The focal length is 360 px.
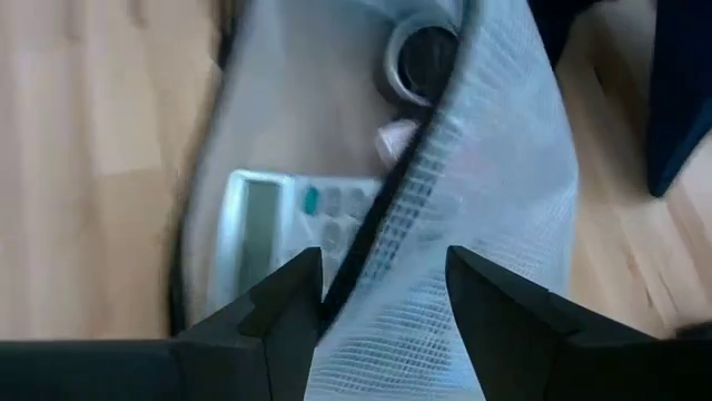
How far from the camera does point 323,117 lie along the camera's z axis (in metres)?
0.287

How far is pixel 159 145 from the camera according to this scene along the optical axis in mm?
257

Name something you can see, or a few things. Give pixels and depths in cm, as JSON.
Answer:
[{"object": "grey calculator", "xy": [278, 223], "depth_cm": 24.9}]

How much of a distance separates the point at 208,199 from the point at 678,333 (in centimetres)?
38.9

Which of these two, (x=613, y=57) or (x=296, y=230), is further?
(x=613, y=57)

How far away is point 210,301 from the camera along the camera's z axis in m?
0.236

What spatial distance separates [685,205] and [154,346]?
1.459ft

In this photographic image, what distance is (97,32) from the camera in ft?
0.883

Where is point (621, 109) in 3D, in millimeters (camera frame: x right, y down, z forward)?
(261, -89, 349)

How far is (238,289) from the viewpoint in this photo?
23.7 centimetres

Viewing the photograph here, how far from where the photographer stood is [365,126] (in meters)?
0.292

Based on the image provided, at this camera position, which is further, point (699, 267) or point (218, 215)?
point (699, 267)

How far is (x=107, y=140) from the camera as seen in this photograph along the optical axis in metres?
0.250

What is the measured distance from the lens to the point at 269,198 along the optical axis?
25.2 cm

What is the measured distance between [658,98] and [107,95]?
454 mm

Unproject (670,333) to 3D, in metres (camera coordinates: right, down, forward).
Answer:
(0.262, 0.109, 0.296)

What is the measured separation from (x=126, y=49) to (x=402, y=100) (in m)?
0.216
